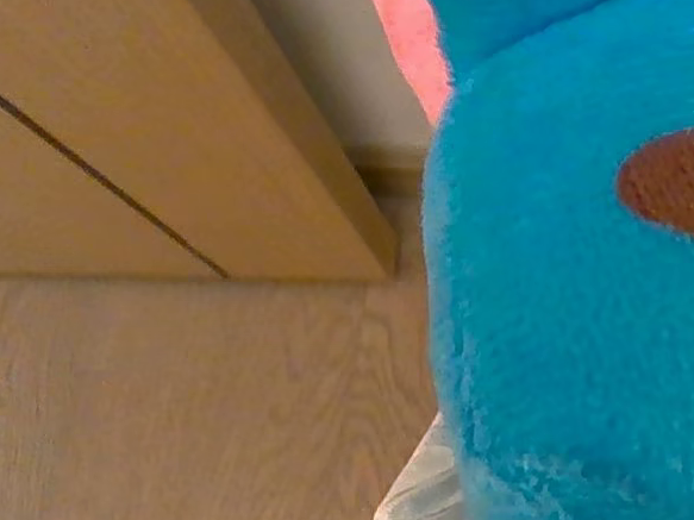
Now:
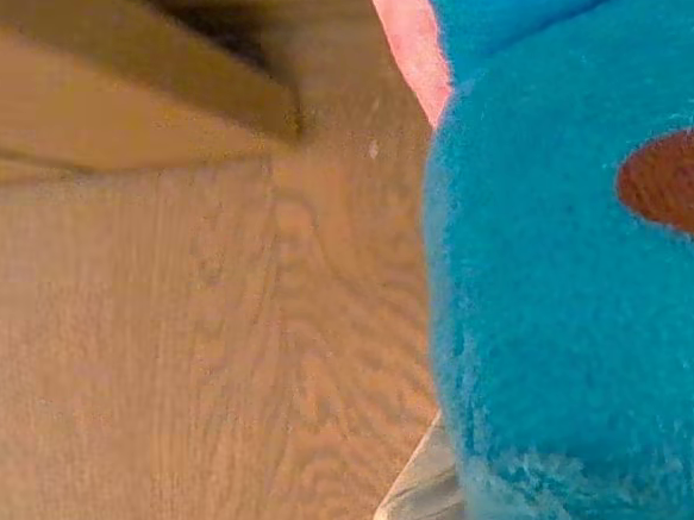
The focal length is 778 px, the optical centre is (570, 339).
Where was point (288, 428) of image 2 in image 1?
[326, 512]
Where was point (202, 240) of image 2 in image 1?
[295, 344]
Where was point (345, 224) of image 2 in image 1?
[414, 345]
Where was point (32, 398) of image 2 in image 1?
[113, 456]
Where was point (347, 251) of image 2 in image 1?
[410, 367]
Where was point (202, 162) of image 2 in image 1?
[312, 284]
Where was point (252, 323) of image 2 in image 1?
[318, 415]
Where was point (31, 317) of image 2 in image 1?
[136, 387]
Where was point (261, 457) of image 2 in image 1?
out of view
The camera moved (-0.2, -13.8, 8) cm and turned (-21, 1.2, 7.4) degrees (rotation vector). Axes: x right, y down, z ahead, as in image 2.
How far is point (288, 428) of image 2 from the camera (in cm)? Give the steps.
Match in image 1: (326, 512)
Lens distortion: small
Without the rotation = (326, 512) rotated by (21, -1.2, -7.4) degrees = (319, 255)
Disparity in y = 255 − 428 = -173 px
Pixels from centre = 255 − 339 = -84 px
Depth = (focal length × move down − pixels from centre × move ahead) ÷ disparity = (778 × (-13.8) − (-84) × 8) ÷ (-173) = (-10736.4 − (-672)) ÷ (-173) = -10064.4 ÷ (-173) = 58.2 cm
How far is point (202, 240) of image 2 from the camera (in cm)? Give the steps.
Match in image 1: (295, 344)
Lens distortion: small
Without the rotation = (295, 344) rotated by (21, -1.2, -7.4) degrees = (243, 86)
Disparity in y = 86 − 240 = -154 px
Pixels from centre = 86 − 339 = -253 px
Depth = (focal length × move down − pixels from centre × move ahead) ÷ disparity = (778 × (-13.8) − (-253) × 8) ÷ (-154) = (-10736.4 − (-2024)) ÷ (-154) = -8712.4 ÷ (-154) = 56.6 cm
